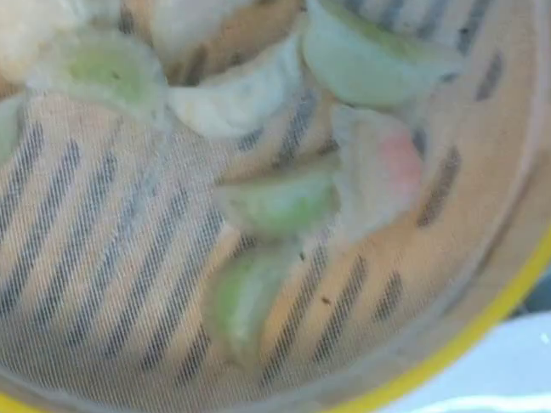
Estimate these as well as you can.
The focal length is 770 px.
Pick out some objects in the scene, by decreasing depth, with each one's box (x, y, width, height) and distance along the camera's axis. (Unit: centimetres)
1. green fruit wedge: [204, 243, 94, 125]; 27.0 cm
2. green fruit wedge: [215, 154, 124, 85]; 25.7 cm

